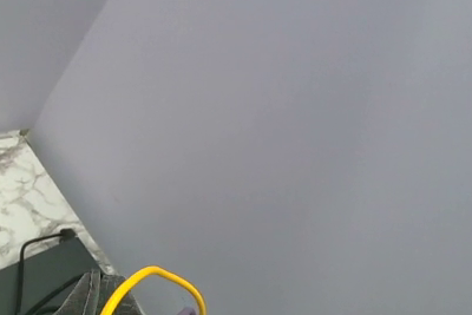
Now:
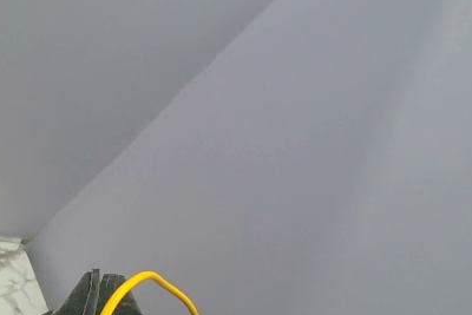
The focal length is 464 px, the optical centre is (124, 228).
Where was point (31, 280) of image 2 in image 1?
[41, 174]
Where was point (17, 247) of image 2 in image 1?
[16, 141]
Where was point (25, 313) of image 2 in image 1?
[44, 213]
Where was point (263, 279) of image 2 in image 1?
[305, 128]
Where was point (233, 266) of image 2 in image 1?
[265, 118]
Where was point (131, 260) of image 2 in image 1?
[145, 131]
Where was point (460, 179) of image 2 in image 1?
out of view
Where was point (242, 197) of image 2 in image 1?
[267, 30]
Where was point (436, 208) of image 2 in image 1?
out of view
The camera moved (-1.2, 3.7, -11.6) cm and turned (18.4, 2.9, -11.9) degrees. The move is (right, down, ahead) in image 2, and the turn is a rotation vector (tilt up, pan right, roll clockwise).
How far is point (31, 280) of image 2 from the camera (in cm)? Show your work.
In image 1: (41, 174)
Lens distortion: small
Without the rotation = (41, 174) rotated by (-18.4, -2.9, 11.9) degrees = (13, 305)
Shift in y = 305 - 280 = 25 px
Pixels from centre = 305 - 228 = 77 px
Depth = (focal length · move down - pixels from centre · move ahead) / shift = (464 · 3.7 - 77 · (-11.6)) / 25 = (1716.8 - (-893.2)) / 25 = 2610 / 25 = 104.4 cm
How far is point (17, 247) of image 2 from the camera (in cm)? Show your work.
In image 1: (16, 141)
Lens distortion: small
Without the rotation = (16, 141) rotated by (-18.4, -2.9, 11.9) degrees = (-2, 267)
Shift in y = 267 - 247 = 20 px
Pixels from centre = 267 - 228 = 39 px
Depth = (focal length · move down - pixels from centre · move ahead) / shift = (464 · 3.7 - 39 · (-11.6)) / 20 = (1716.8 - (-452.4)) / 20 = 2169.2 / 20 = 108.5 cm
